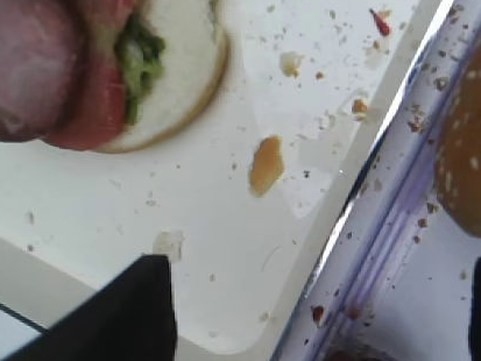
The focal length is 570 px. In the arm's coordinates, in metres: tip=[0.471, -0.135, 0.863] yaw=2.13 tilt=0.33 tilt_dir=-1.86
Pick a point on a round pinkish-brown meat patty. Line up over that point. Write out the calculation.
Round pinkish-brown meat patty: at (15, 29)
Going straight down, the gripper lands at: (376, 200)
Gap right in the picture ≈ -0.112 m
Gap up in the picture ≈ 0.059 m
Picture right, in the arm's axes = (cos(yaw), sin(yaw)) = (cos(2.13), sin(2.13)) = (-0.531, 0.848)
Picture up, in the arm's axes = (-sin(yaw), cos(yaw)) = (-0.848, -0.531)
Move = gap right * picture right + gap up * picture up = -0.112 * (-0.531, 0.848) + 0.059 * (-0.848, -0.531) = (0.009, -0.126) m
New position = tip + move = (0.471, -0.135) + (0.009, -0.126) = (0.480, -0.261) m
Length of the move = sqrt(0.009^2 + (-0.126)^2) = 0.126 m
Lined up before the move (within 0.02 m)? 0.126 >= 0.02, so no
